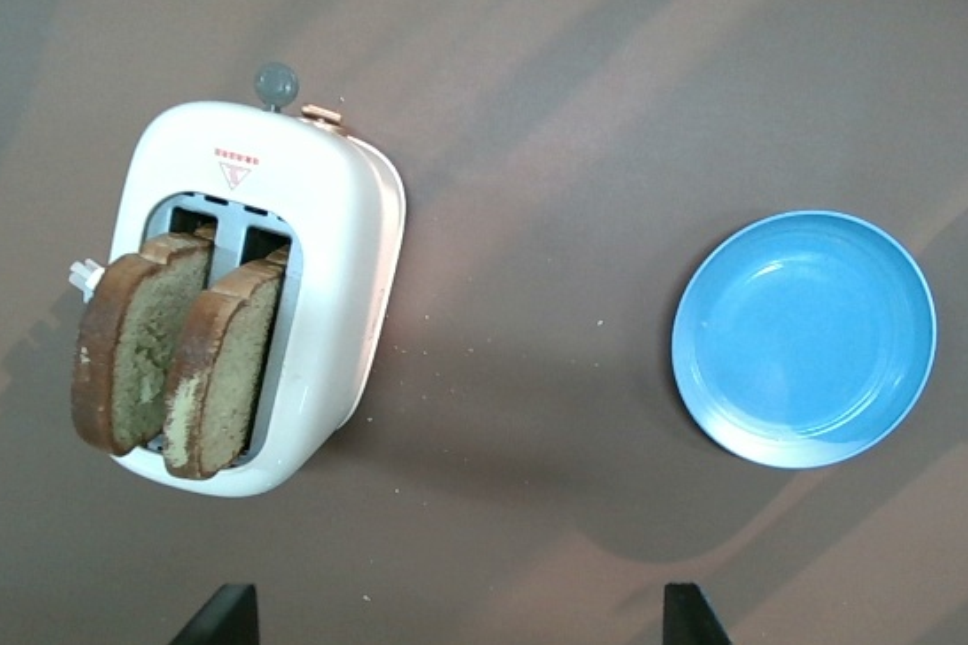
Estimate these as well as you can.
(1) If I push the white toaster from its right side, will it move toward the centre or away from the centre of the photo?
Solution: Away from the centre
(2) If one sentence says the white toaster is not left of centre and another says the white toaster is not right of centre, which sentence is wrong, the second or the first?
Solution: The first
